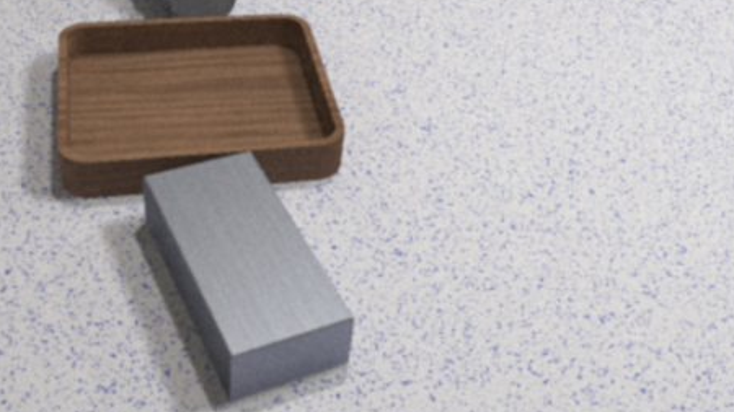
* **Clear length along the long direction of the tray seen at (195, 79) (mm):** 104 mm
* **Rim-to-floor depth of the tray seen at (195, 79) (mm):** 15 mm
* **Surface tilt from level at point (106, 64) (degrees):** 0 deg
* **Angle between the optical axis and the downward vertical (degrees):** 47 deg
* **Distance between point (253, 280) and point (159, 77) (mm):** 145 mm
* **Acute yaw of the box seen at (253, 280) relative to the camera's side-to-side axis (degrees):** 63 deg
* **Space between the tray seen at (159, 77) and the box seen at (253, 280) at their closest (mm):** 5 mm
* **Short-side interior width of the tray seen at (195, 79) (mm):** 88 mm
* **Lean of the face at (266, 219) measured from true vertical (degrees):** 90 deg
